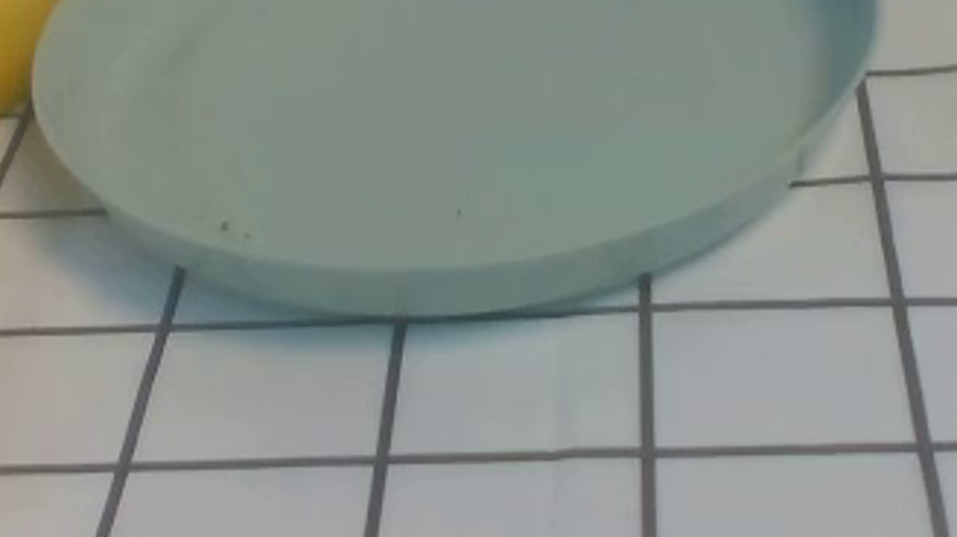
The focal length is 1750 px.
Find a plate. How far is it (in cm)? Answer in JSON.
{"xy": [453, 68], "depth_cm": 40.5}
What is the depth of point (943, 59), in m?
0.40
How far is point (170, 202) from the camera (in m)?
0.37
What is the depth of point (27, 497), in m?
0.32
